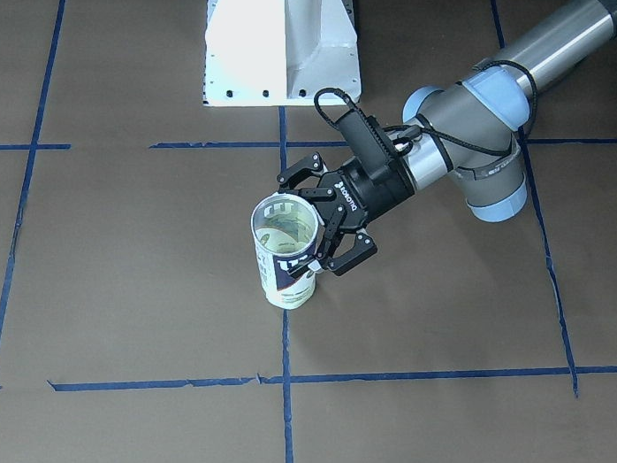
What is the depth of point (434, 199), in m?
0.966
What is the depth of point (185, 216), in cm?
93.3
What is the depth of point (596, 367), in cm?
86.2
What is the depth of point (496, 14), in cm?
113.6
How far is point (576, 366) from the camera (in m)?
0.861
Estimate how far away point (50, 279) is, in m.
0.880
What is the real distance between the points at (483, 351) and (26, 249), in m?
0.677
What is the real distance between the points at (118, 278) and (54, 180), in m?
0.206
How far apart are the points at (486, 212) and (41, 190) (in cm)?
66.4
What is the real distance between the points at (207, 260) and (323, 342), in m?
0.213
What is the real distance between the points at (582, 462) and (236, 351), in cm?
48.7
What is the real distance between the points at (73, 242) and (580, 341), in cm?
75.4
